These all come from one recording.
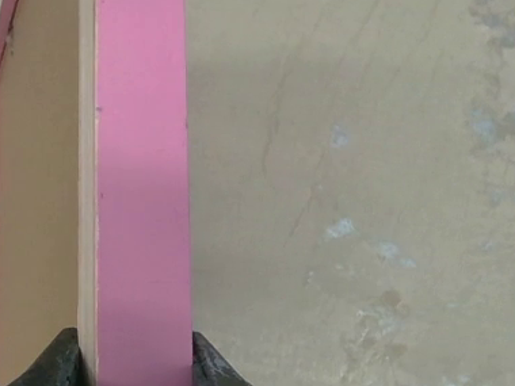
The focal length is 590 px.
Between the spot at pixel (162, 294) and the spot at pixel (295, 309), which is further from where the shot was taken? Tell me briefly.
The spot at pixel (295, 309), by depth.

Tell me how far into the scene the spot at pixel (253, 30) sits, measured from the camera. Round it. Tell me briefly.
Roughly 0.47 metres from the viewpoint.

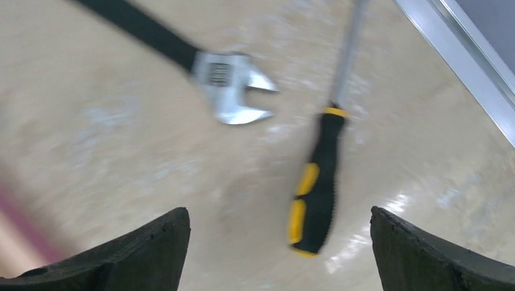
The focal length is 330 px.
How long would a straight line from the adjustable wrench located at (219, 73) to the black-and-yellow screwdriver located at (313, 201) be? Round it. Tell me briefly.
Roughly 0.11 metres in a straight line.

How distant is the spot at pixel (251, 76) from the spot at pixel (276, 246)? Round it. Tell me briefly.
Around 0.12 metres, point to point.

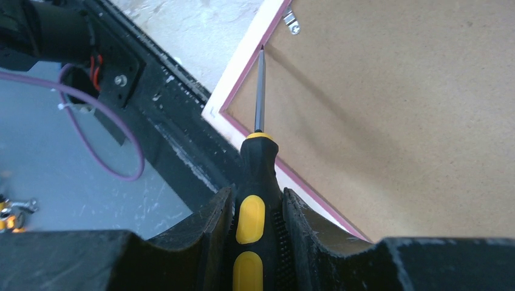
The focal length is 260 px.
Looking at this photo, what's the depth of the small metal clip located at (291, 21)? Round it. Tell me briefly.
Approximately 0.21 metres.

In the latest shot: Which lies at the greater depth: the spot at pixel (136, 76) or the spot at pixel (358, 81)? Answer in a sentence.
That would be the spot at pixel (136, 76).

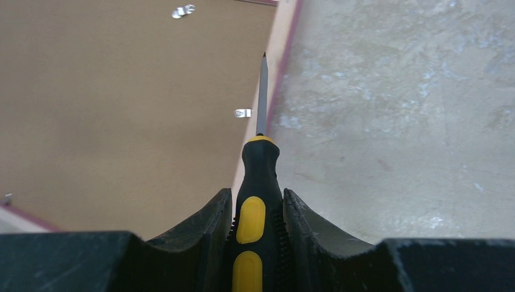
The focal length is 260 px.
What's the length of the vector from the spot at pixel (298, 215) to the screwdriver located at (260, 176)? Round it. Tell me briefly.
Best guess: 0.03 metres.

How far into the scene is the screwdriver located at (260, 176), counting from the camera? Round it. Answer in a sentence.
The depth is 0.13 metres.

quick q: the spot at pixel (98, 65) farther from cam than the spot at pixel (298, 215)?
Yes.

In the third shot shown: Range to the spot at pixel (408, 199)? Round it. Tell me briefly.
0.19 metres.

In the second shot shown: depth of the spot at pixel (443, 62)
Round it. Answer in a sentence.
I'd estimate 0.23 metres.

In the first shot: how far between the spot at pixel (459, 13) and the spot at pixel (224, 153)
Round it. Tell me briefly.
Around 0.22 metres.

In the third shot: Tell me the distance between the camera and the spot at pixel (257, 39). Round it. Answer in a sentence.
I'd say 0.22 metres.

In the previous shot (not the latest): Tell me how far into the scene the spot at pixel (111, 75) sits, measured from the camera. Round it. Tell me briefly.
Around 0.32 metres.

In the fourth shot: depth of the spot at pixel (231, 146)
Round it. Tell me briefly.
Looks like 0.26 metres.

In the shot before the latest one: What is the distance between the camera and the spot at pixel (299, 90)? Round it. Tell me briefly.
Approximately 0.21 metres.

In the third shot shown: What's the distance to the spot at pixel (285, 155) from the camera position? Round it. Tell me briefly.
Approximately 0.24 metres.

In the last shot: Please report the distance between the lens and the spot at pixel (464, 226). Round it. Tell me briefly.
0.22 metres, roughly.

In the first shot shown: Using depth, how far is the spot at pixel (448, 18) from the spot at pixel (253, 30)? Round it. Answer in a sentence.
I get 0.15 metres.

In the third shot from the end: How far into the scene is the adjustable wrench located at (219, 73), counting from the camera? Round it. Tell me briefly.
Estimated at 0.23 metres.

